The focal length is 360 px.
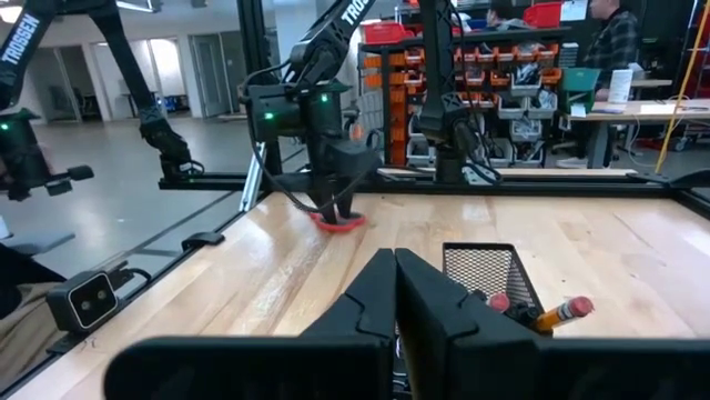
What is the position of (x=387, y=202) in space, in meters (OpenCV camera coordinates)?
(0.056, 0.002, 0.659)

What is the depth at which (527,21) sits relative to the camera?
2109mm

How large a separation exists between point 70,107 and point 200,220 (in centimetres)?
314.4

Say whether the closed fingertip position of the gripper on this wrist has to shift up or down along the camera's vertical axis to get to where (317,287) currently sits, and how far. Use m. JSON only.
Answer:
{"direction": "down", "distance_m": 0.081}

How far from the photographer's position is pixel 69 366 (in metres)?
0.325

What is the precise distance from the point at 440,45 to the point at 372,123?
2.014 metres

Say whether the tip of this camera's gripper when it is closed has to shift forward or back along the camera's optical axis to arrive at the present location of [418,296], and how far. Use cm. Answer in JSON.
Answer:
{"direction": "back", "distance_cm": 3.6}

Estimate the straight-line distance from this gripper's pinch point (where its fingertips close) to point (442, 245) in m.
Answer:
0.397

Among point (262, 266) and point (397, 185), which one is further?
point (397, 185)

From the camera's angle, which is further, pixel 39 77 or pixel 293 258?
pixel 39 77

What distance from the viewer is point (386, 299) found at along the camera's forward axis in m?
0.072

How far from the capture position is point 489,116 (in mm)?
2091

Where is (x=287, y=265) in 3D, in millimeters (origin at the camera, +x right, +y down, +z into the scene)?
(-90, 83, 470)

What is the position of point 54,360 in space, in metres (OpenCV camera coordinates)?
(-0.281, 0.147, 0.331)

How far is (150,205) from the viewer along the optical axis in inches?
118.78

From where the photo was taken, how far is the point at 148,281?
1.460 feet

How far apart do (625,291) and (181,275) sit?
0.516 m

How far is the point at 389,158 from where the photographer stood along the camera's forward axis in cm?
252.1

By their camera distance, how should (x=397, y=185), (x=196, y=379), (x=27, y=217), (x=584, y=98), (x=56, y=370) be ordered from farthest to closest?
(x=27, y=217) > (x=584, y=98) > (x=397, y=185) > (x=56, y=370) > (x=196, y=379)

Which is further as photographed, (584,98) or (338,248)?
(584,98)

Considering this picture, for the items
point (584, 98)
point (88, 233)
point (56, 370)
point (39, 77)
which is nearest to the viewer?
point (56, 370)

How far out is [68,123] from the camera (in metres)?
4.505

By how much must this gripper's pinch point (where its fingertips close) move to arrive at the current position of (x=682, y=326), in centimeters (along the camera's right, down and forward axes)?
(28.5, 9.4, 21.5)

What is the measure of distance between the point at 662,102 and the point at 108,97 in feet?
17.732

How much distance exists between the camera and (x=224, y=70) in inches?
179.14

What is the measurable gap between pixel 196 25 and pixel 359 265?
4.931 metres

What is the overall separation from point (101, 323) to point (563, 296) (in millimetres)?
483
